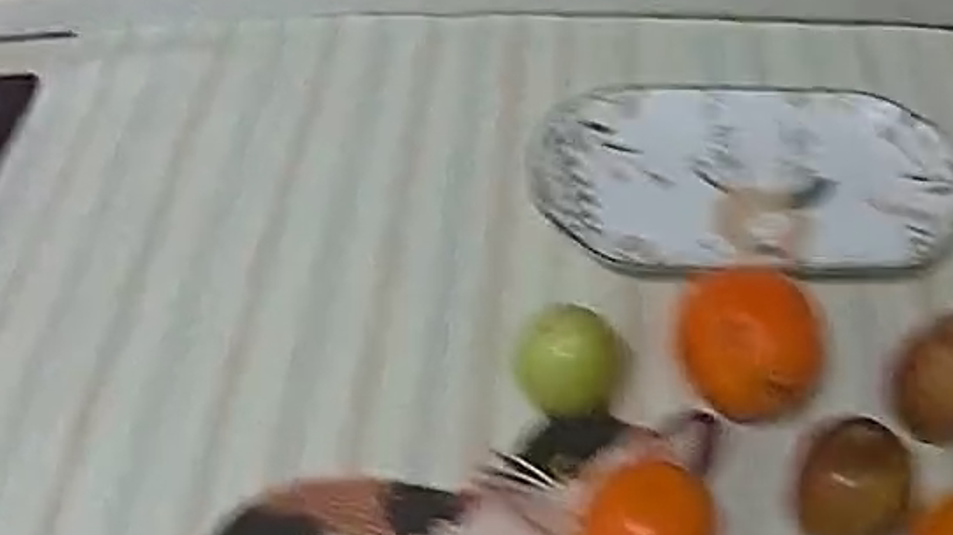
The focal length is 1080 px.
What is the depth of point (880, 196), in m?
0.636
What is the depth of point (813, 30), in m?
0.762
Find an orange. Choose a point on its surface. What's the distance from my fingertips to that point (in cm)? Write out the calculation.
Where the fingertips would meet: at (412, 522), depth ≈ 13.1 cm
Orange: at (751, 335), depth ≈ 51.3 cm
Forward = object depth - fingertip depth = 51.3 - 13.1 = 38.2 cm
Right of the fingertips ≈ 16.6 cm
Down from the fingertips ≈ 1.2 cm
Distance = sqrt(forward^2 + right^2 + down^2) = sqrt(38.2^2 + 16.6^2 + 1.2^2) = 41.7 cm
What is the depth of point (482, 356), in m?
0.596
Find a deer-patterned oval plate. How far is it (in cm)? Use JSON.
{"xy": [653, 176], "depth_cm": 66.7}
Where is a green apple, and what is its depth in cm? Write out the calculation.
Location: (565, 359)
Edges: (557, 416), (579, 307)
Span in the image = sqrt((579 - 557)^2 + (416 - 307)^2) = 111 px
Physical span ≈ 5.7 cm
Distance = focal length * physical span / span in the image = 1080 * 5.7 / 111 = 55.5 cm
